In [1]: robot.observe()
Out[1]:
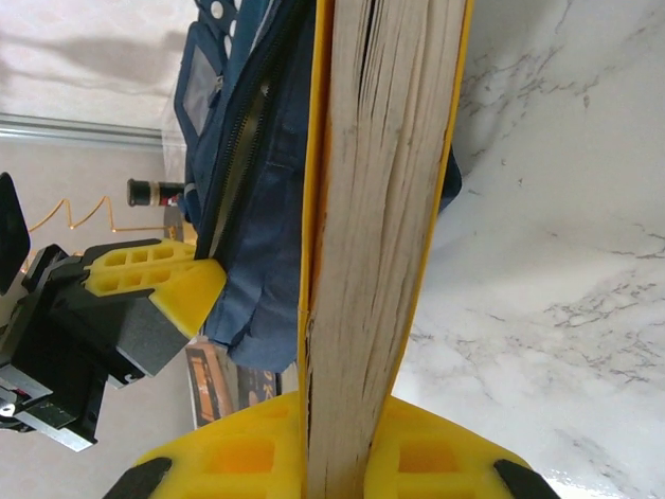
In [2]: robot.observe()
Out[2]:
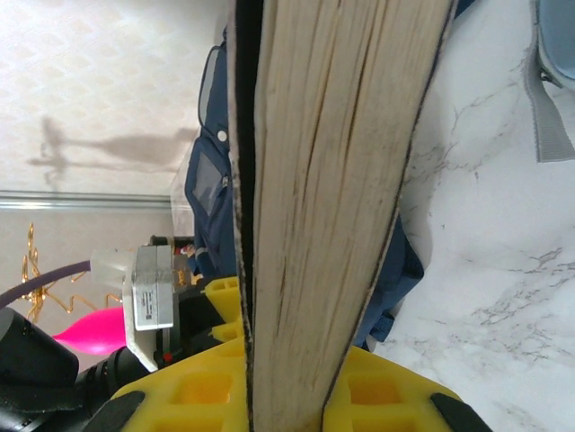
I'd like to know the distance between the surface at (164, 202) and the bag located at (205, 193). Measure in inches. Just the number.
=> 19.6
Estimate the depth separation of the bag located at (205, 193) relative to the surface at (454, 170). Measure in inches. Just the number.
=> 12.2
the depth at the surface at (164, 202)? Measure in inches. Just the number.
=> 40.0
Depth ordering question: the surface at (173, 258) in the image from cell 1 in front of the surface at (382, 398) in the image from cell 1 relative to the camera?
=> no
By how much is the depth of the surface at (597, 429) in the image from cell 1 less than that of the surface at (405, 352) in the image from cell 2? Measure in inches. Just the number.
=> 4.4
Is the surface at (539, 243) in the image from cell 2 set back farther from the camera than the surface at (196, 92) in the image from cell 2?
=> no
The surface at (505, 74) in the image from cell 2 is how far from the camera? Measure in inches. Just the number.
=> 8.9
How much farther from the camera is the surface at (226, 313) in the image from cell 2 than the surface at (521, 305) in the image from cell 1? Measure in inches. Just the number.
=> 2.8
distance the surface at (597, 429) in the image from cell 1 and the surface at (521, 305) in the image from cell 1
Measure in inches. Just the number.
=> 2.5
